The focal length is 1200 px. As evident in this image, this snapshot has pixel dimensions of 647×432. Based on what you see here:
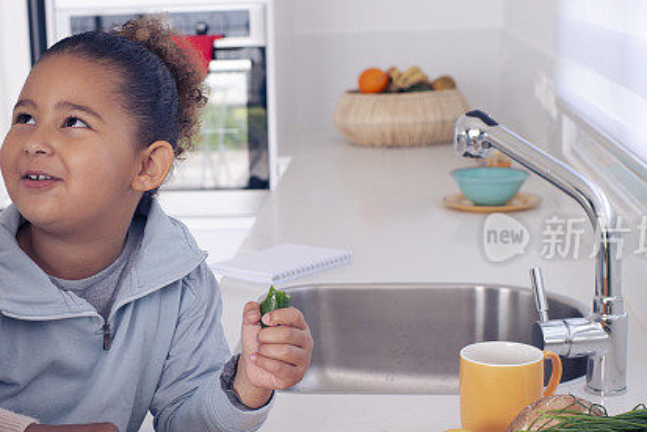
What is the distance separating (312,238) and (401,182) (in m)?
0.63

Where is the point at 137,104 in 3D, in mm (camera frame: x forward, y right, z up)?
(1315, -206, 124)

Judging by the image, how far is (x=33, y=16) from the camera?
367 centimetres

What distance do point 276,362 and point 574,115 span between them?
5.01 ft

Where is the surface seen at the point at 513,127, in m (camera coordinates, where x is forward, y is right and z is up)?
(3.55, 0.55, 0.26)

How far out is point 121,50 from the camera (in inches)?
51.9

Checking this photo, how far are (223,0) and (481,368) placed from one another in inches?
84.1

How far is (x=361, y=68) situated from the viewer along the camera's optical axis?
3.95 metres

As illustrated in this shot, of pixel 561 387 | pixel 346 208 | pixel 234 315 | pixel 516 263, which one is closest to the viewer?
pixel 561 387

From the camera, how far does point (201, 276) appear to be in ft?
4.45

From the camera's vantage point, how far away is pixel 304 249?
2.13 m

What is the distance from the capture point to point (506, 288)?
1.92 metres

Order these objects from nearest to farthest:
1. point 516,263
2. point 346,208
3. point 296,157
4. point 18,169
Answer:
point 18,169 < point 516,263 < point 346,208 < point 296,157

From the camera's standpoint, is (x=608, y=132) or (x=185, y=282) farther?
(x=608, y=132)

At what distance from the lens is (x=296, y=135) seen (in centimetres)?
385

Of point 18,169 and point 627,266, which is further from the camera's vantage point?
point 627,266

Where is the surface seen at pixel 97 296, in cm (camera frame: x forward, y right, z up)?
(131, -25, -9)

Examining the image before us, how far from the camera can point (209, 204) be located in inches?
132

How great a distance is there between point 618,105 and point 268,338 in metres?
1.13

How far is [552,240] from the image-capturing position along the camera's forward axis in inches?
88.2

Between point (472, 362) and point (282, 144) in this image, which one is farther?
point (282, 144)

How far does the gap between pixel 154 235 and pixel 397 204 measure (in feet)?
4.44

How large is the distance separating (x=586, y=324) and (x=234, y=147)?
199 centimetres
